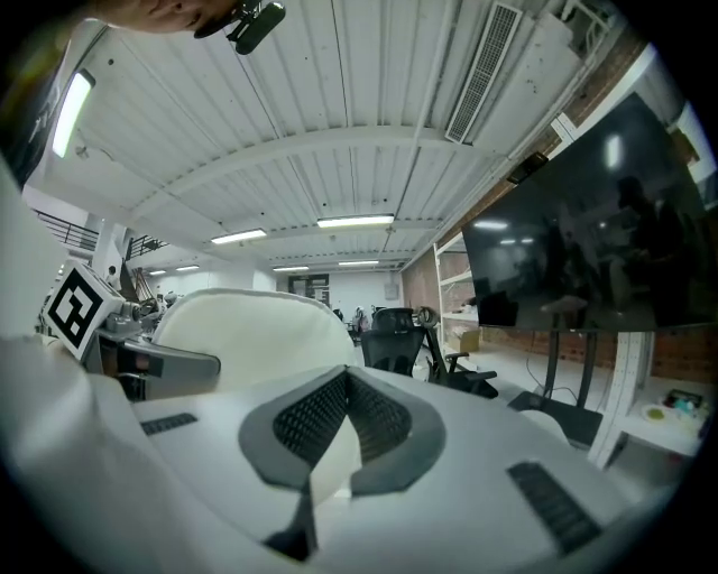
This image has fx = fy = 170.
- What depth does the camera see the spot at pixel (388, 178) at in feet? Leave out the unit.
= 6.7
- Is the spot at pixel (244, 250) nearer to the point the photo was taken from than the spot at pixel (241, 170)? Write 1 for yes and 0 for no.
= 0
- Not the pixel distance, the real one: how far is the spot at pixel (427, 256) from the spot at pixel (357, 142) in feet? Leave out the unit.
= 10.3
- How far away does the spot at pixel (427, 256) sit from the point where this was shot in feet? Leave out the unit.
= 12.6
